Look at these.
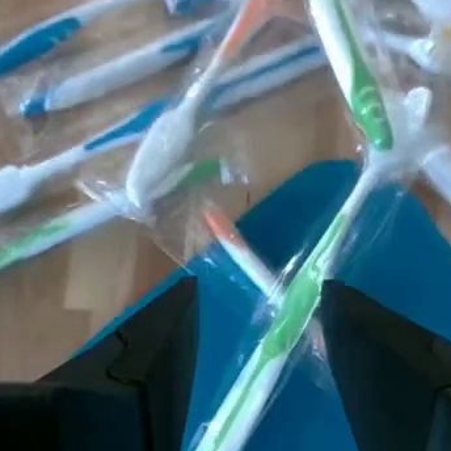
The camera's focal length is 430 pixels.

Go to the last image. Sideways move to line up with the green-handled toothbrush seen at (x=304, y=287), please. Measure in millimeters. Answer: 19 mm right
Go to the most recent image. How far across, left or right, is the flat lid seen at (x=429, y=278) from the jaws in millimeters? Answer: 73 mm right
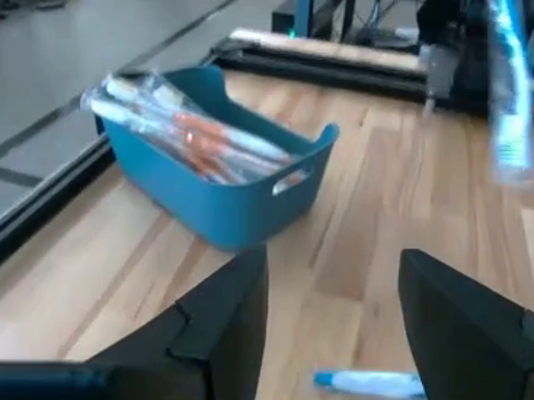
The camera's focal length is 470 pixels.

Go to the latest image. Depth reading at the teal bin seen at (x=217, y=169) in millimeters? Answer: About 407 mm
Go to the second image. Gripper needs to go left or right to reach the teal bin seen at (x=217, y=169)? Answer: Left
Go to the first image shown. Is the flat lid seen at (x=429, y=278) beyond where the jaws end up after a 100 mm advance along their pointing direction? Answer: No
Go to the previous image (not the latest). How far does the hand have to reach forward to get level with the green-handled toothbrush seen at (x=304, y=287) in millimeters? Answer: About 37 mm
